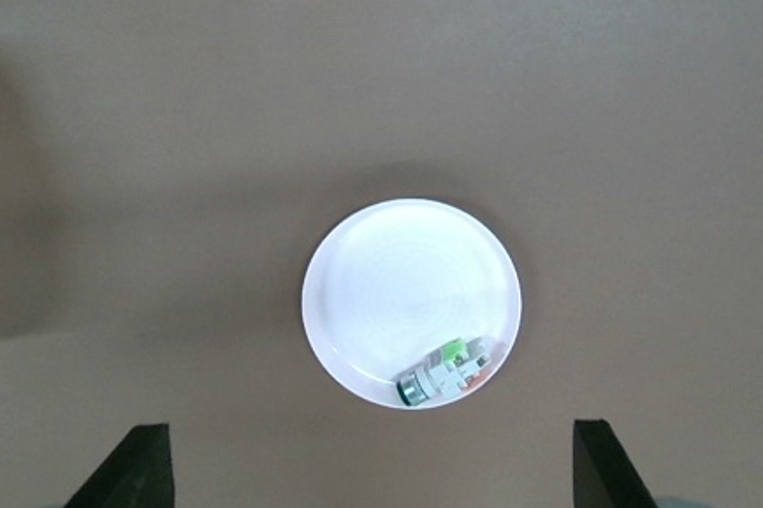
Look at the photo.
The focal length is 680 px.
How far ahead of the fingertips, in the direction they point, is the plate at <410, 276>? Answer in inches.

16.3

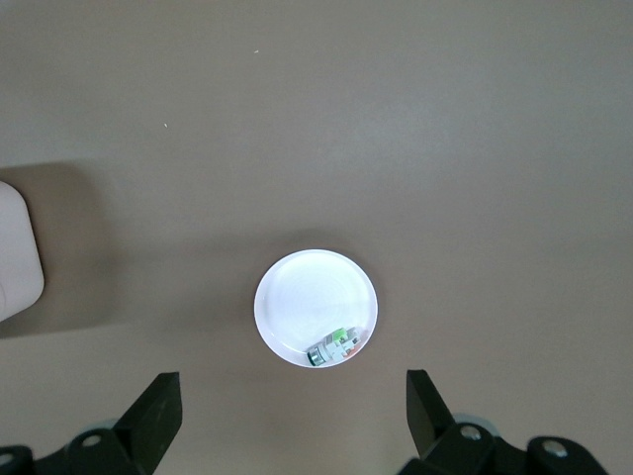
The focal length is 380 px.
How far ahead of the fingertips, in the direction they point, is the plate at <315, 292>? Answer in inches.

16.3

